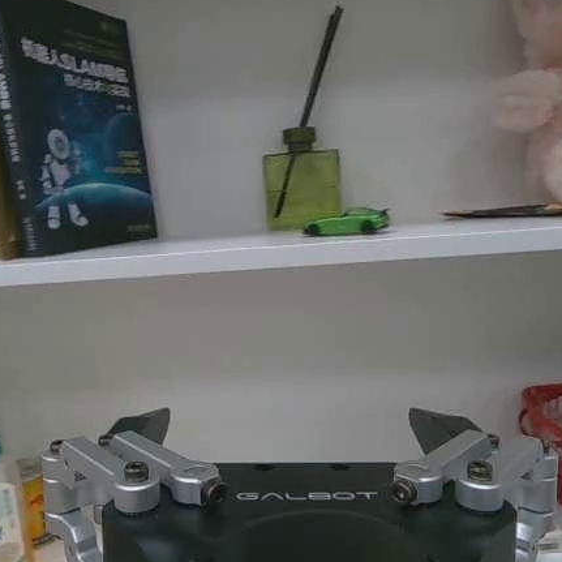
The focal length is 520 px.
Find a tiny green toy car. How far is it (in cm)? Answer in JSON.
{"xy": [347, 221], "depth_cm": 46.6}
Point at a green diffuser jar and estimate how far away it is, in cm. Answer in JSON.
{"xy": [301, 187], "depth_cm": 60.6}
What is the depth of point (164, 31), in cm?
60.9
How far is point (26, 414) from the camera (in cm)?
72.2
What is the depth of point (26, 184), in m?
0.470
